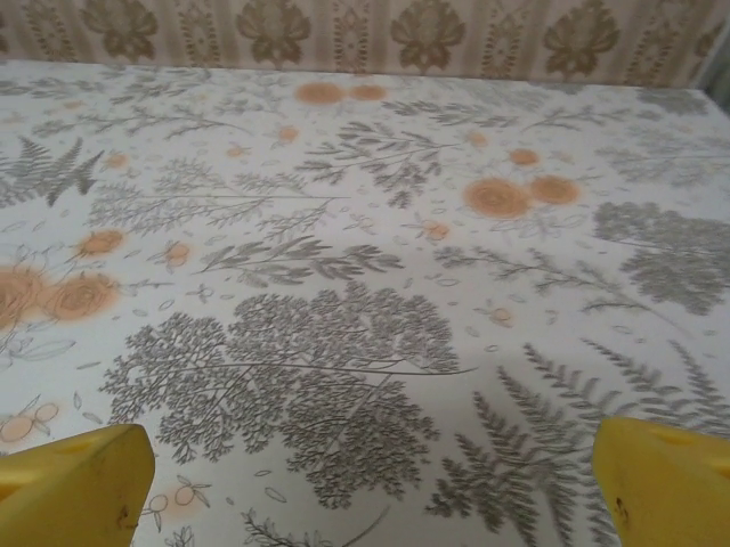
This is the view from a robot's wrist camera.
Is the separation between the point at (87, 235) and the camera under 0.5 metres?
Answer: Yes
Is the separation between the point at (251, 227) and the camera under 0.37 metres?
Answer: Yes
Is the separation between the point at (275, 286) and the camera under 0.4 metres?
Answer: Yes
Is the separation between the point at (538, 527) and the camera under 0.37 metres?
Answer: Yes
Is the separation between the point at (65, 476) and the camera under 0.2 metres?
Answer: Yes
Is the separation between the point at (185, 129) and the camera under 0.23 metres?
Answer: No
